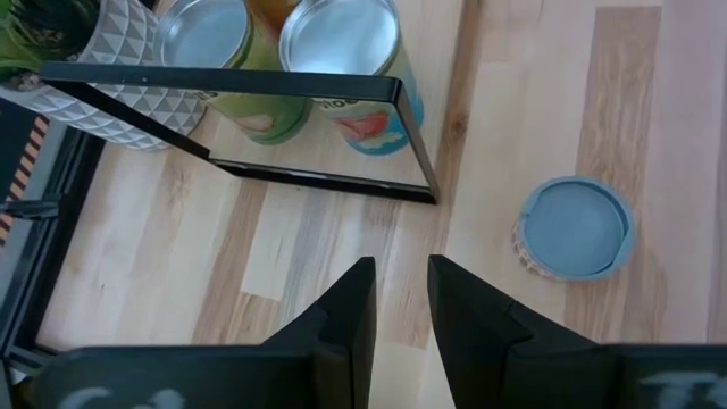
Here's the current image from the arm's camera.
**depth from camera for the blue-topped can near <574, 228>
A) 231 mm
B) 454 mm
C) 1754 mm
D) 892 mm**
A

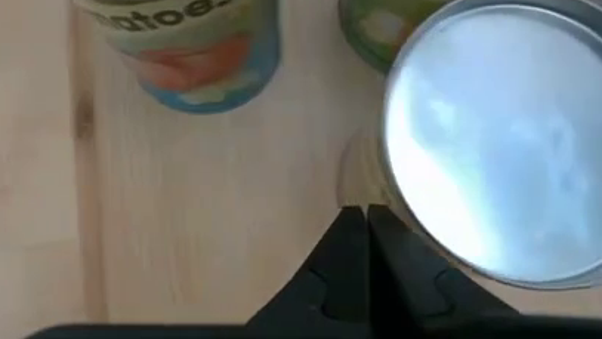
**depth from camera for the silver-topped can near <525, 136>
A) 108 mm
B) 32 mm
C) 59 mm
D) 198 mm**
A

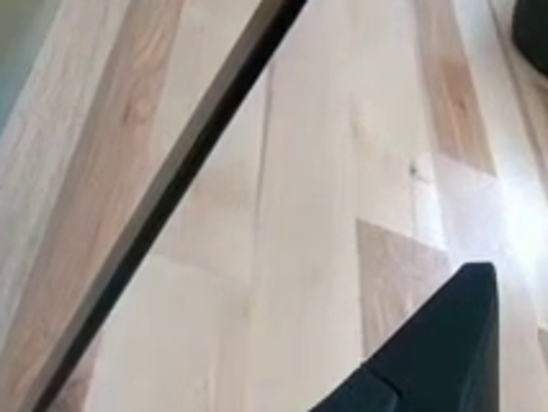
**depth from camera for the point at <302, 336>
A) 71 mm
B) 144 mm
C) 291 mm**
C

